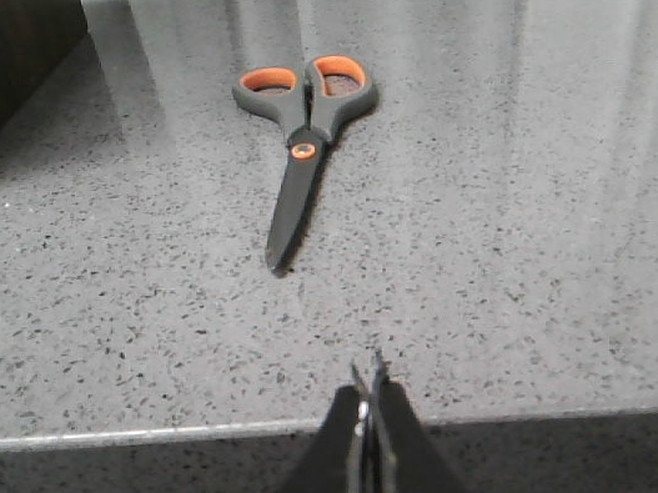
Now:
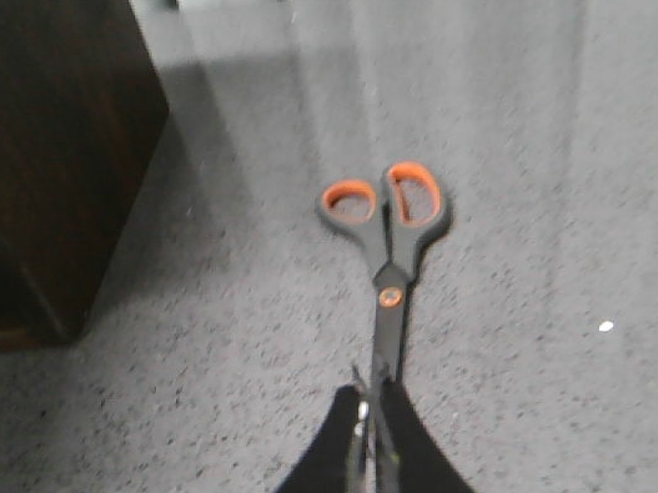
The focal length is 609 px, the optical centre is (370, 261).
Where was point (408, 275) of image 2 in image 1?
[326, 137]
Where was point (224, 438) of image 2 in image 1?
[94, 274]
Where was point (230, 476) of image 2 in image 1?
[95, 305]
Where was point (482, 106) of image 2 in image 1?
[418, 26]
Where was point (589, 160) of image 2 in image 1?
[525, 59]
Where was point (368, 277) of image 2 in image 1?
[283, 144]
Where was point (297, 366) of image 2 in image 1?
[192, 214]
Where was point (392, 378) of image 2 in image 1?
[299, 218]
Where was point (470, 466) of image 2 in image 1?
[379, 288]
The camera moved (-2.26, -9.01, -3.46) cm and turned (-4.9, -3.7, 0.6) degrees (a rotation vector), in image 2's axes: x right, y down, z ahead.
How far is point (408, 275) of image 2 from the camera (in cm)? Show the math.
In image 1: (326, 137)
Lens distortion: small
Without the rotation = (326, 137) rotated by (4.9, 3.7, -0.6) degrees = (363, 82)
Disparity in y = 82 − 275 = -193 px
Pixels from centre = 82 − 261 = -179 px
Depth = (focal length × move down − pixels from centre × move ahead) ÷ disparity = (609 × (-9.01) − (-179) × (-3.46)) ÷ (-193) = (-5487.09 − 619.34) ÷ (-193) = -6106.43 ÷ (-193) = 31.6 cm
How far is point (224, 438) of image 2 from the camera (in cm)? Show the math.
In image 1: (94, 274)
Lens distortion: small
Without the rotation = (94, 274) rotated by (4.9, 3.7, -0.6) degrees = (140, 225)
Disparity in y = 225 − 438 = -213 px
Pixels from centre = 225 − 261 = -36 px
Depth = (focal length × move down − pixels from centre × move ahead) ÷ disparity = (609 × (-9.01) − (-36) × (-3.46)) ÷ (-213) = (-5487.09 − 124.56) ÷ (-213) = -5611.65 ÷ (-213) = 26.3 cm
